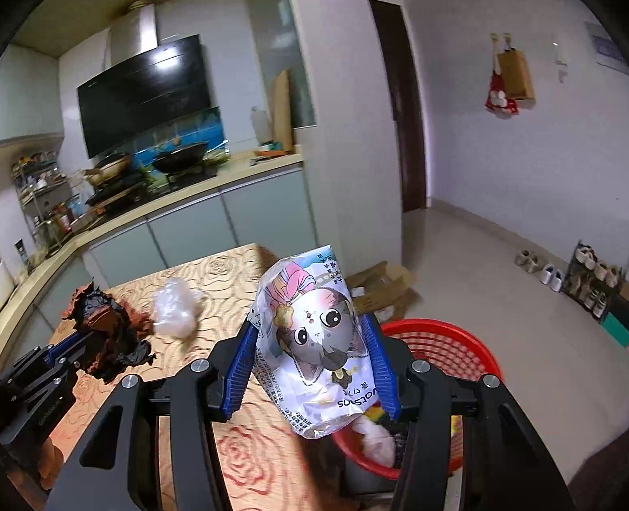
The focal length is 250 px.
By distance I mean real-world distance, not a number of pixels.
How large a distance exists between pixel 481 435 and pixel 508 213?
201.9 centimetres

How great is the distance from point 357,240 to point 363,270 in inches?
6.52

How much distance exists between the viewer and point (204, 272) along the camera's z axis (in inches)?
19.53

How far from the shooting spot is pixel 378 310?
102.5 cm

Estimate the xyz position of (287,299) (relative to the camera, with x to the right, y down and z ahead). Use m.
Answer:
(-0.011, 0.019, 0.104)

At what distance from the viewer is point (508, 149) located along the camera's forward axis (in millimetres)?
1218

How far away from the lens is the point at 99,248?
834 mm

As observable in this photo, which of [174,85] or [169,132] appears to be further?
[169,132]

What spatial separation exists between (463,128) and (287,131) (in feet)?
4.810

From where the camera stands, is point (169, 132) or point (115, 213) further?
point (169, 132)

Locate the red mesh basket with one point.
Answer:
[454, 349]

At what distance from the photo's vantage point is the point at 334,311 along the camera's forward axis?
9.9 cm

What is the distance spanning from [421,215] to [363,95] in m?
1.552

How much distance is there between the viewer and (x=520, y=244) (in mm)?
1365

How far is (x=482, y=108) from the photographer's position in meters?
1.250

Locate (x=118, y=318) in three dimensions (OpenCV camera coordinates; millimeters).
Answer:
(-163, 52, 154)

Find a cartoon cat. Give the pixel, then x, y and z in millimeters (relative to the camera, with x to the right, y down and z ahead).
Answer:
[313, 336], at (0, 33, 97)

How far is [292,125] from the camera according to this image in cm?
103.7
